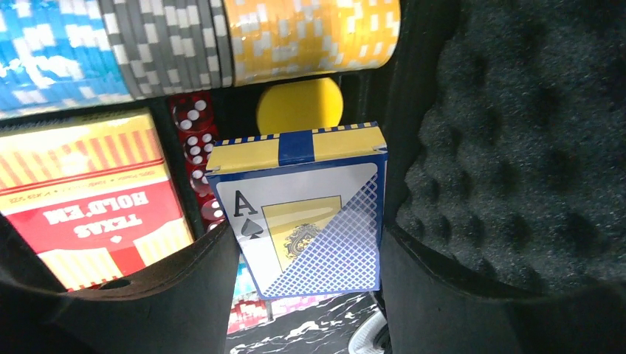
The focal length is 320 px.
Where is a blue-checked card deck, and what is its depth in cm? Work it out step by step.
Location: (296, 181)
Opposite edges: (230, 223), (383, 204)
Span in the image = sqrt((383 - 230)**2 + (223 - 204)**2) = 154 px
Actual span ~ 5.9 cm
Distance from the camera = focal length * actual span / span in the image = 320 * 5.9 / 154 = 12.3 cm
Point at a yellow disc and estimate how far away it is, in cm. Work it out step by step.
Location: (300, 106)
Opposite edges: (257, 111), (343, 100)
Span in the image = sqrt((343 - 257)**2 + (111 - 100)**2) = 87 px
Actual span ~ 4.8 cm
Distance from the camera = focal length * actual span / span in the image = 320 * 4.8 / 87 = 17.7 cm
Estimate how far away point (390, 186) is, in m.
0.198
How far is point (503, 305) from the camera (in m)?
0.049
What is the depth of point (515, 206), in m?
0.134
